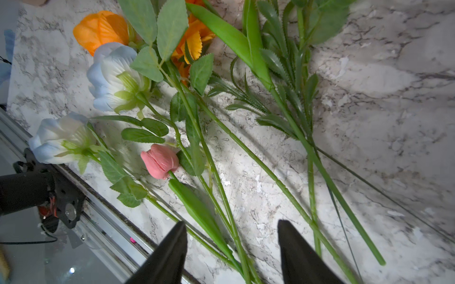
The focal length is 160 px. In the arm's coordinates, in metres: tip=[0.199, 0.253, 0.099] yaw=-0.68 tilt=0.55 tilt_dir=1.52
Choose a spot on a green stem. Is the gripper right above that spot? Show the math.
Green stem: at (307, 218)
Where the gripper would land: (257, 185)
Gap right in the picture ≈ 0.051 m
Gap up in the picture ≈ -0.022 m
Picture right, in the arm's axes = (cos(yaw), sin(yaw)) = (cos(-0.68), sin(-0.68)) = (0.778, -0.629)
Picture up, in the arm's axes = (-sin(yaw), cos(yaw)) = (0.629, 0.778)
Move = gap right · picture right + gap up · picture up = 0.051 · (0.778, -0.629) + (-0.022) · (0.629, 0.778) = (0.026, -0.049) m
Goal = tip + move = (0.199, 0.253) + (0.026, -0.049) = (0.225, 0.204) m
Length of the move = √(0.026² + (-0.049)²) = 0.055 m
Lined up (within 0.02 m)? 0.055 ≥ 0.02, so no
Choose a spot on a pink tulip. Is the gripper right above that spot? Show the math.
Pink tulip: at (160, 159)
Where the gripper would land: (257, 185)
Gap right in the picture ≈ -0.113 m
Gap up in the picture ≈ 0.027 m
Picture right, in the arm's axes = (cos(yaw), sin(yaw)) = (cos(-0.68), sin(-0.68)) = (0.778, -0.629)
Picture up, in the arm's axes = (-sin(yaw), cos(yaw)) = (0.629, 0.778)
Move = gap right · picture right + gap up · picture up = -0.113 · (0.778, -0.629) + 0.027 · (0.629, 0.778) = (-0.071, 0.092) m
Goal = tip + move = (0.199, 0.253) + (-0.071, 0.092) = (0.128, 0.345) m
Length of the move = √((-0.071)² + 0.092²) = 0.116 m
Lined up (within 0.02 m)? 0.116 ≥ 0.02, so no
